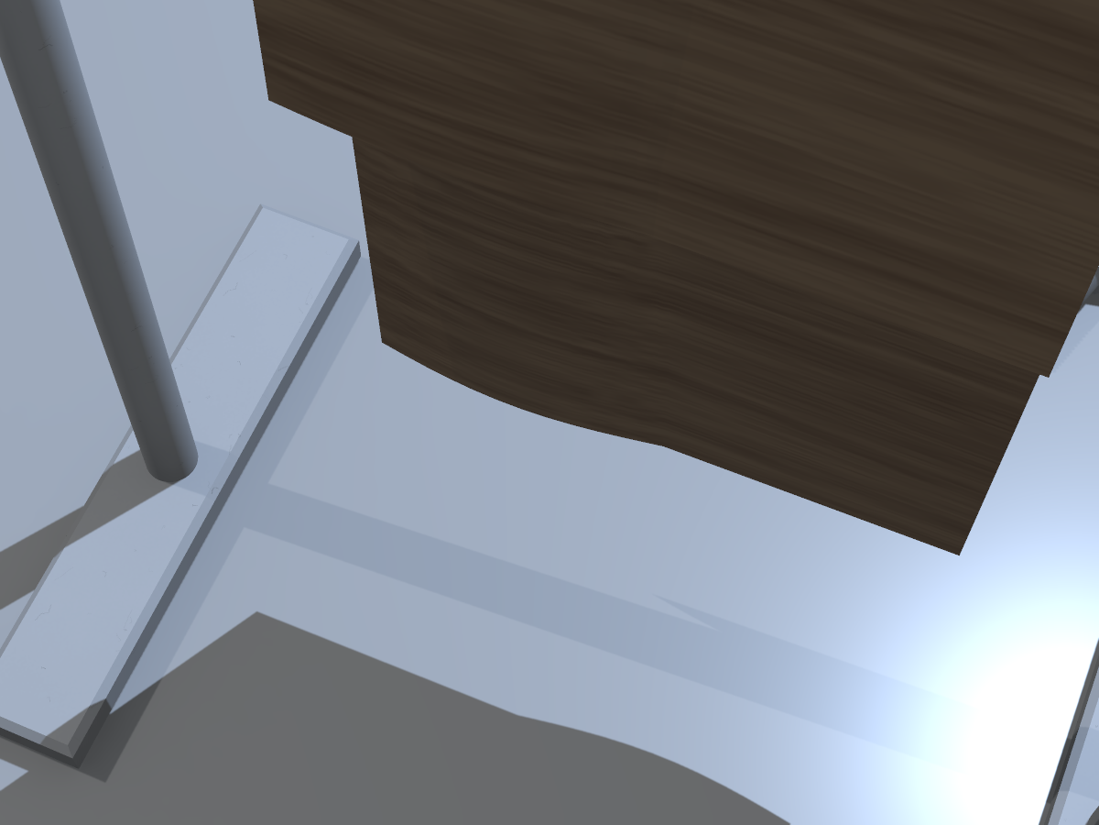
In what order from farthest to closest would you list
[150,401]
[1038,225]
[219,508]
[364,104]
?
[219,508], [150,401], [364,104], [1038,225]

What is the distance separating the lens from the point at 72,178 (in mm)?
420

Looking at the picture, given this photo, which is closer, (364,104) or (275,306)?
(364,104)

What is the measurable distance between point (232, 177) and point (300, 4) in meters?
0.280

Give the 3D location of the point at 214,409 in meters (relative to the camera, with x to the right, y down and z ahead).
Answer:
(-0.087, -0.001, 0.551)

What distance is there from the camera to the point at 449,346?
0.454 meters

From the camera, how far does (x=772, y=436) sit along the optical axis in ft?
1.431

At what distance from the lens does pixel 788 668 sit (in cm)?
53.2

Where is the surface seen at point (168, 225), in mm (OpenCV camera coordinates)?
(-106, -52, 592)

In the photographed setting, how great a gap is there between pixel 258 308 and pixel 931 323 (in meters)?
0.274

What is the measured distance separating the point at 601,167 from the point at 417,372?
24.7 cm

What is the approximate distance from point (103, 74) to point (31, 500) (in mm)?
137

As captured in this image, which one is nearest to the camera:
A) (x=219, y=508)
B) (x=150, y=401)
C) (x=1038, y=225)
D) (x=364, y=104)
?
(x=1038, y=225)

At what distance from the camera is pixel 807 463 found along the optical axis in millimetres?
440

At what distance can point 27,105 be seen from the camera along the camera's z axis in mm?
400

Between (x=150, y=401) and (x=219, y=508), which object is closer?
(x=150, y=401)

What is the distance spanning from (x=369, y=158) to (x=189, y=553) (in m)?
0.168

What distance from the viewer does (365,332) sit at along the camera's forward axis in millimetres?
576

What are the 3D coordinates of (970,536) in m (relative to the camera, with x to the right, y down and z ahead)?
(0.109, 0.032, 0.549)

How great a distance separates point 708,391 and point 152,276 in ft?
0.694

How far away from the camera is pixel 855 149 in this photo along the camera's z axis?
0.301m

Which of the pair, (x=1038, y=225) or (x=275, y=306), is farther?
(x=275, y=306)

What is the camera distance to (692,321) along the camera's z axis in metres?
0.408
